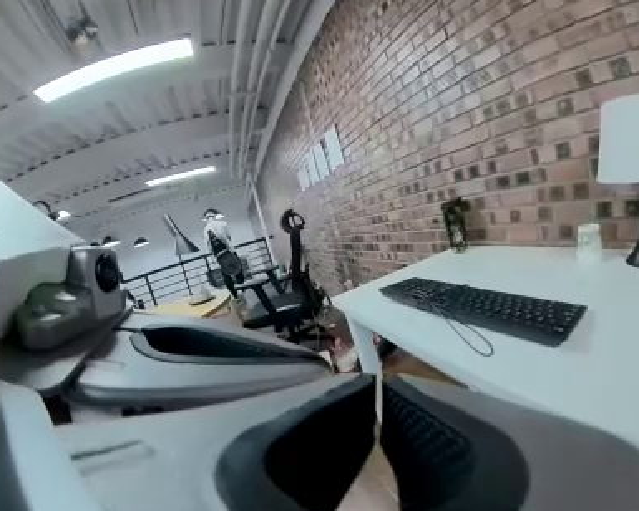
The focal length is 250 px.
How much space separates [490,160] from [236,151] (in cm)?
410.9

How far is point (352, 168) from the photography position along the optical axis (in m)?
1.591

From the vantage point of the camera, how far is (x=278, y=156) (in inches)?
132.35

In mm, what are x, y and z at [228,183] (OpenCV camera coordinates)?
(-1639, -1251, 4402)

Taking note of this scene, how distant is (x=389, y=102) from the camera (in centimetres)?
107.8

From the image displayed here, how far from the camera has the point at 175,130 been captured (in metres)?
3.240

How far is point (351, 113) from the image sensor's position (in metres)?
1.428

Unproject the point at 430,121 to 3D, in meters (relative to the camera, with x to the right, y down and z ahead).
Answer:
(0.436, -0.557, 0.888)

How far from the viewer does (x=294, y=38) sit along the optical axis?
1.915m

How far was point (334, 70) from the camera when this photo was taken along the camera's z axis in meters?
1.455

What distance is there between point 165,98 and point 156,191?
1.913 m

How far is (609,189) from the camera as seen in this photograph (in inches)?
14.25

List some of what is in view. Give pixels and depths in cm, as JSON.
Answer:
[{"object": "keyboard", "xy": [495, 307], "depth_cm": 36.1}]

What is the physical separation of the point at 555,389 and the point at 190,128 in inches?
167.47

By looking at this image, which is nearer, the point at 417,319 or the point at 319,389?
the point at 319,389

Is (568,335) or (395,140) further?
(395,140)

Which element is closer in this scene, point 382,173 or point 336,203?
point 382,173

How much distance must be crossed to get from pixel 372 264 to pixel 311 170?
113.9cm
